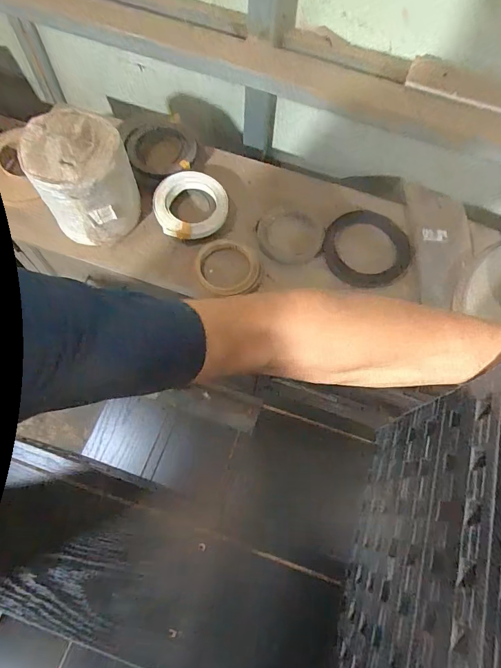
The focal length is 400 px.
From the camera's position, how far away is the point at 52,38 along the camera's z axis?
1.032 m

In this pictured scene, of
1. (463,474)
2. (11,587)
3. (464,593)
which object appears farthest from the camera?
(11,587)

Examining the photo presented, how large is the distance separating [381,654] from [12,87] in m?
1.688

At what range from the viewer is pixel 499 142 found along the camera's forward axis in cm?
77.0

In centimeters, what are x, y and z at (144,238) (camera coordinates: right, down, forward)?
(-23.1, -20.7, 88.2)

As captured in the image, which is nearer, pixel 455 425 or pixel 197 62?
pixel 455 425

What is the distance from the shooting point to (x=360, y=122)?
85.5cm

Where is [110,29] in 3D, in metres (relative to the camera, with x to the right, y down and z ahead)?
(-0.282, -0.615, 0.822)

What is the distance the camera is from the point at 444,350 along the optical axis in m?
0.326

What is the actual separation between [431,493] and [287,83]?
30.78 inches

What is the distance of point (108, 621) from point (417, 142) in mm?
974

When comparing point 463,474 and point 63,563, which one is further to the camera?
point 63,563

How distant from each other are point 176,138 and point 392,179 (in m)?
0.557

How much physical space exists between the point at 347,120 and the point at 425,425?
723 millimetres

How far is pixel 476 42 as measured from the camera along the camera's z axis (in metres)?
0.827

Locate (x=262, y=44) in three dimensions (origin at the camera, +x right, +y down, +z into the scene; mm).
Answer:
(25, -583, 819)

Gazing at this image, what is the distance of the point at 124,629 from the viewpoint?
45.9cm

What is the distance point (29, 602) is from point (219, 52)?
962 millimetres

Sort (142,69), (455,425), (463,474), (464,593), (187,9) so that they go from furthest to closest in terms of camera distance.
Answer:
(142,69), (187,9), (455,425), (463,474), (464,593)

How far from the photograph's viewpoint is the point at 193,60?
825 millimetres

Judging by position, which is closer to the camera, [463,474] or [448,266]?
[463,474]

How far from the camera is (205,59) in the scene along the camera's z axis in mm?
816

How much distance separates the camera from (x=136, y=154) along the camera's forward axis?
2.865ft
